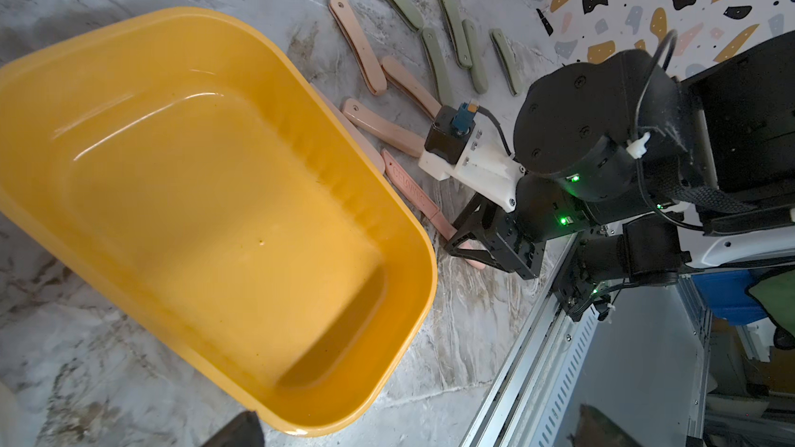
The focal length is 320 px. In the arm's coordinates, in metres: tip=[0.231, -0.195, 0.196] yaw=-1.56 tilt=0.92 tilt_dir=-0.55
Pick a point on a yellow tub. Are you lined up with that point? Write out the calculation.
Yellow tub: pixel (161, 150)
Going straight down, the gripper lands at: (281, 373)
Error right in the picture ≈ -0.093 m
Error up in the picture ≈ 0.140 m
Picture right, in the arm's axes = (cos(yaw), sin(yaw)) = (cos(-1.56), sin(-1.56)) = (0.011, -1.000)
Picture up, in the arm's axes = (-sin(yaw), cos(yaw)) = (1.000, 0.011)
Move = error right × picture right + error up × picture up = -0.093 × (0.011, -1.000) + 0.140 × (1.000, 0.011) = (0.139, 0.095) m
Target = tip + move = (0.231, -0.195) + (0.139, 0.095) = (0.370, -0.100) m
Length of the move = √(0.139² + 0.095²) = 0.168 m
Lined up (within 0.02 m)? 0.168 ≥ 0.02, so no
